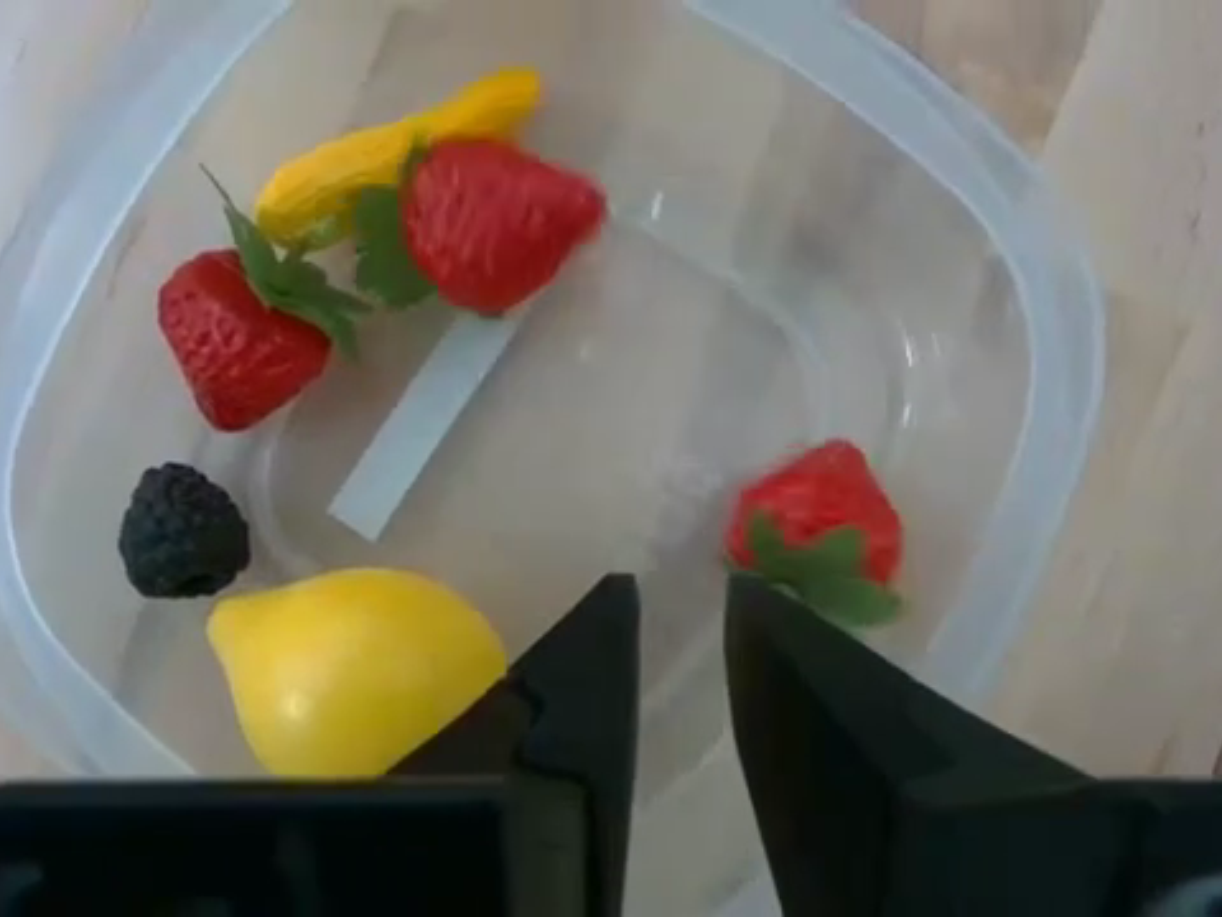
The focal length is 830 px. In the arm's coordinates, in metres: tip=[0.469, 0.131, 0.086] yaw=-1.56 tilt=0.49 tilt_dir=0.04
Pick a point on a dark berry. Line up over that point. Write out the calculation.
Dark berry: pixel (184, 533)
Going straight down, the gripper lands at: (662, 600)
Offset right in the picture ≈ -0.092 m
Offset up in the picture ≈ 0.013 m
Picture right, in the arm's axes = (cos(yaw), sin(yaw)) = (cos(-1.56), sin(-1.56)) = (0.011, -1.000)
Picture up, in the arm's axes = (-sin(yaw), cos(yaw)) = (1.000, 0.011)
Move = offset right · picture right + offset up · picture up = -0.092 · (0.011, -1.000) + 0.013 · (1.000, 0.011) = (0.012, 0.092) m
New position = tip + move = (0.469, 0.131) + (0.012, 0.092) = (0.481, 0.223) m
Length of the move = √(0.012² + 0.092²) = 0.093 m
Lined up to begin with (within 0.02 m)? 0.093 ≥ 0.02, so no
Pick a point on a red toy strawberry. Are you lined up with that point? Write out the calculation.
Red toy strawberry: pixel (813, 536)
Going straight down, the gripper lands at: (662, 600)
Offset right in the picture ≈ 0.029 m
Offset up in the picture ≈ 0.013 m
Picture right, in the arm's axes = (cos(yaw), sin(yaw)) = (cos(-1.56), sin(-1.56)) = (0.011, -1.000)
Picture up, in the arm's axes = (-sin(yaw), cos(yaw)) = (1.000, 0.011)
Move = offset right · picture right + offset up · picture up = 0.029 · (0.011, -1.000) + 0.013 · (1.000, 0.011) = (0.013, -0.029) m
New position = tip + move = (0.469, 0.131) + (0.013, -0.029) = (0.482, 0.102) m
Length of the move = √(0.013² + (-0.029)²) = 0.032 m
Lined up (within 0.02 m)? 0.032 ≥ 0.02, so no
